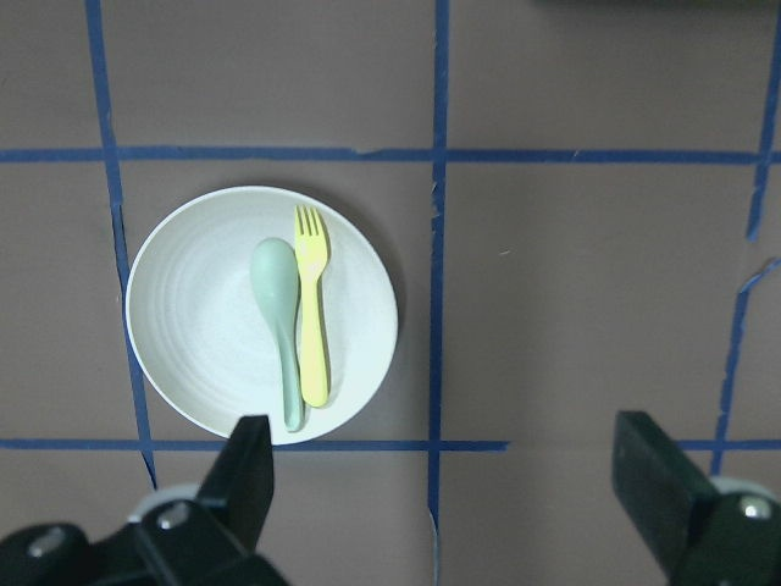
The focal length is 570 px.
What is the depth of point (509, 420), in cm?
46.9
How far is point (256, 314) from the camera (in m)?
0.444
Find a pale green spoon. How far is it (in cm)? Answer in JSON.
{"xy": [272, 265], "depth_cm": 42.1}
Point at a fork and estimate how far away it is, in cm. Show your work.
Pixel: (310, 231)
Edge pixels: (311, 208), (311, 405)
Size in pixels = 405 - 208 = 197 px
Physical size: about 15.2 cm
Distance = focal length * physical size / size in pixels = 570 * 15.2 / 197 = 44.0 cm
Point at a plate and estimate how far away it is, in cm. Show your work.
Pixel: (201, 342)
Edge pixels: (127, 295), (397, 332)
Size in pixels = sqrt((397 - 127)^2 + (332 - 295)^2) = 273 px
Physical size: about 20.0 cm
Distance = focal length * physical size / size in pixels = 570 * 20.0 / 273 = 41.8 cm
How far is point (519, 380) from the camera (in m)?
0.460
